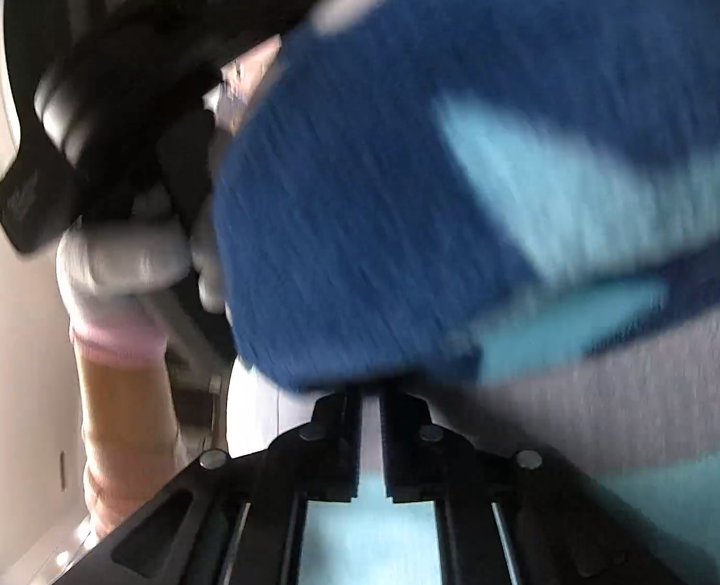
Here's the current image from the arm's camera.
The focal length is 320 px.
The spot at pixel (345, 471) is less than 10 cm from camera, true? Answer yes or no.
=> Yes.
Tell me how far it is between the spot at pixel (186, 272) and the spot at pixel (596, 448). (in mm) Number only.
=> 149
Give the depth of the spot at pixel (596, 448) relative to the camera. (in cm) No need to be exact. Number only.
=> 5
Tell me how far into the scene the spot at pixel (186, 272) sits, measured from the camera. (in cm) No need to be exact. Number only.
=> 11
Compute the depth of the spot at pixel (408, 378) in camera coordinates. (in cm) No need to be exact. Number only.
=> 12
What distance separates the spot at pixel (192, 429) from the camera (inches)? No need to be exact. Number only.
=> 131
